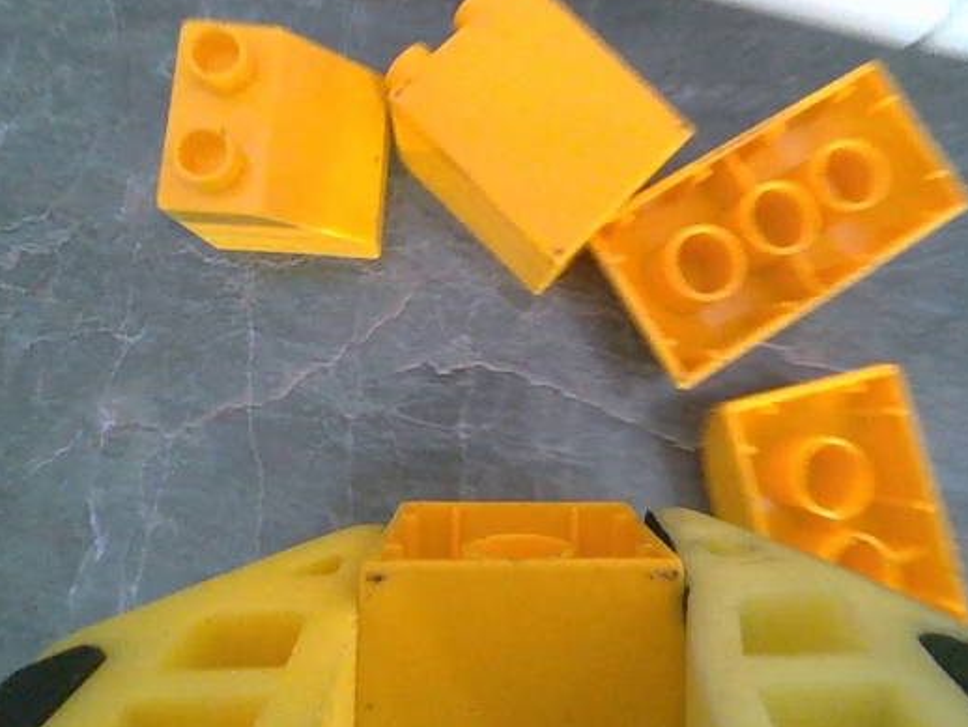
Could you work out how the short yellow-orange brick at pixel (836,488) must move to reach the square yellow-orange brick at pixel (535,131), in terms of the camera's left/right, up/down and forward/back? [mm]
51 millimetres to the left, 59 millimetres up and 7 millimetres back
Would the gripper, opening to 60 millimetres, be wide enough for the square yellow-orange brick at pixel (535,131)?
yes
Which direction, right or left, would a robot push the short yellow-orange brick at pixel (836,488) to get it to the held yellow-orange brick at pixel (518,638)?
left
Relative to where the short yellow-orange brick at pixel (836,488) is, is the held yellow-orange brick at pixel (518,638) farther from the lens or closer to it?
closer
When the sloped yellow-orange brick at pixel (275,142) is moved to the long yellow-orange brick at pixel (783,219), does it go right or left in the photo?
right
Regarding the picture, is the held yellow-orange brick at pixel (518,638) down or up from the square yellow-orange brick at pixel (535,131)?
down
